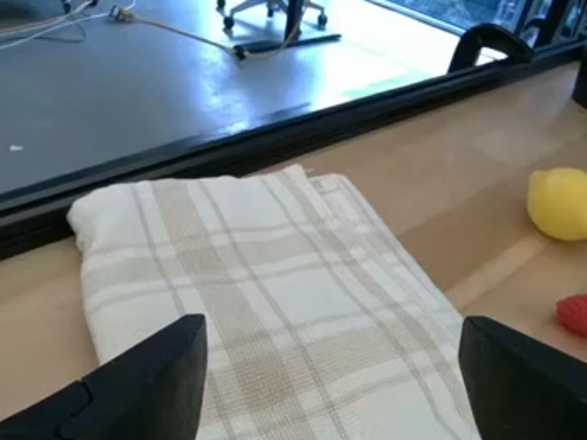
- the cloth at pixel <269, 326> to the lemon at pixel <567, 204> straight line: 21.6 cm
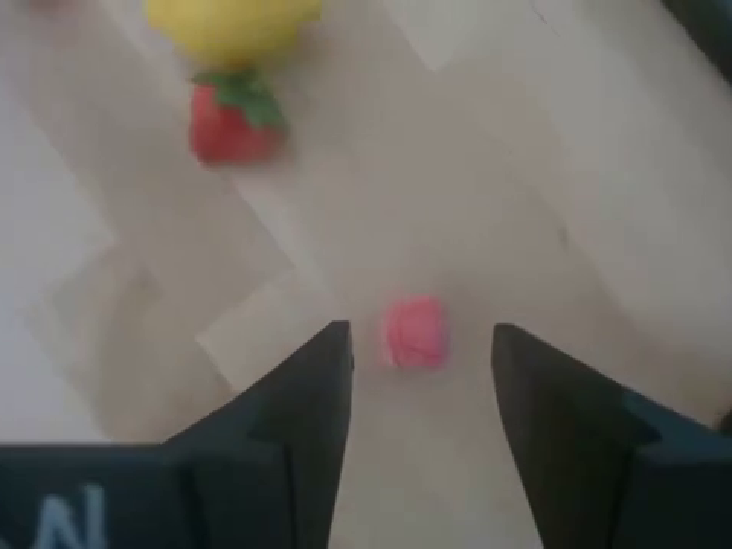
- the pink berry at pixel <414, 331> to pixel <386, 104> straight line: 9.3 cm
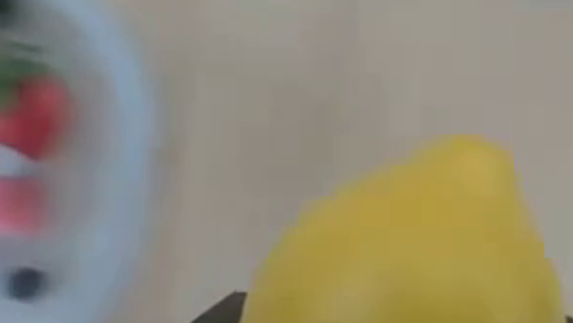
- pixel <29, 89> to pixel <229, 79> straight line: 7.6 cm
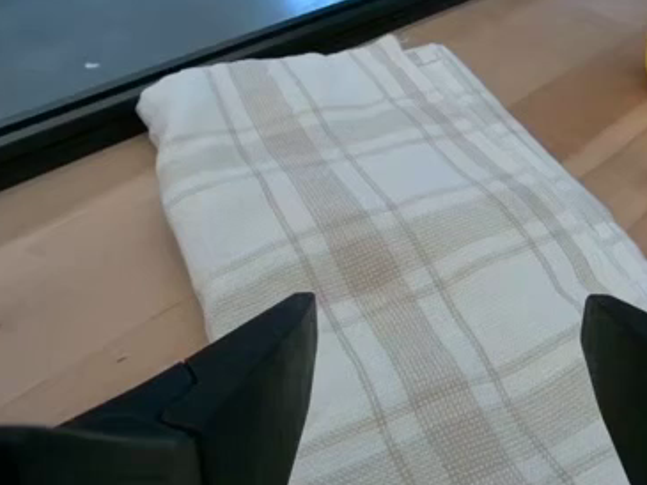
- pixel <70, 326> to the checked cloth at pixel <387, 254> straight line: 11.8 cm
